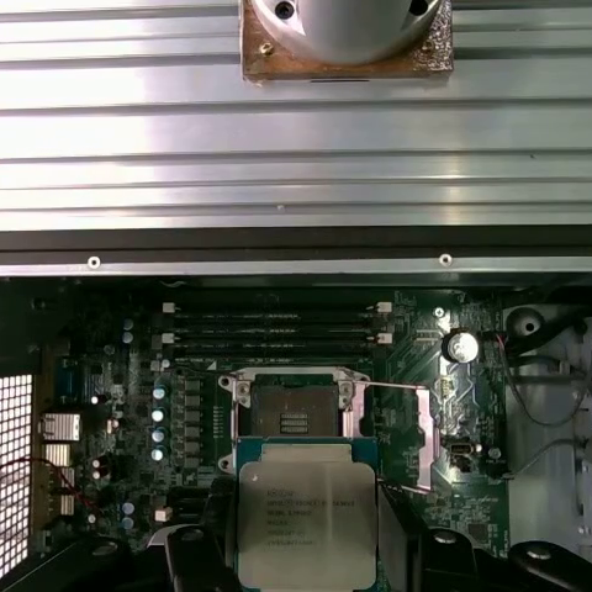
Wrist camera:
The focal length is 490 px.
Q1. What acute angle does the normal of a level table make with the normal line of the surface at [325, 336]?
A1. 2 degrees.

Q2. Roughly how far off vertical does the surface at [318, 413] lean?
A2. 87 degrees.

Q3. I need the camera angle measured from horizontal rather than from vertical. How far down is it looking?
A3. 84 degrees.

